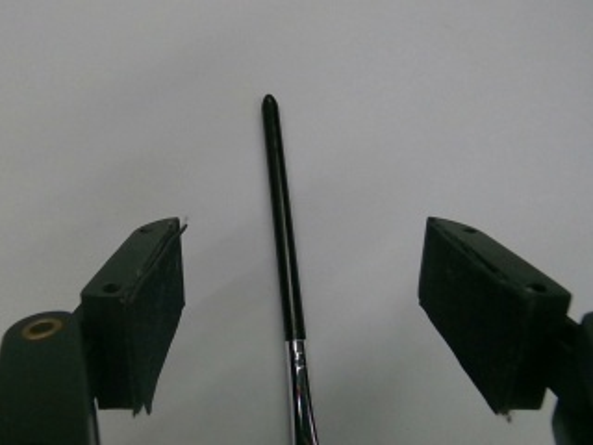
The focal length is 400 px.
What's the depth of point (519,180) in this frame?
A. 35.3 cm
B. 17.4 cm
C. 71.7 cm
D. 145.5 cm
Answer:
B
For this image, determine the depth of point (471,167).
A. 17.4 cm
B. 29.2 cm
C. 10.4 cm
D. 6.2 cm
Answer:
A
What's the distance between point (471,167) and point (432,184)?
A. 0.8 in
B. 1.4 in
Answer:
A
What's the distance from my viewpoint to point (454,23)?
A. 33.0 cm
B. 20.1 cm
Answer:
B
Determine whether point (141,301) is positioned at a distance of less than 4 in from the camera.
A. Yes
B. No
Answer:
A
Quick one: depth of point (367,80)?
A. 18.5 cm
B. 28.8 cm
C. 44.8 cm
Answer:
A
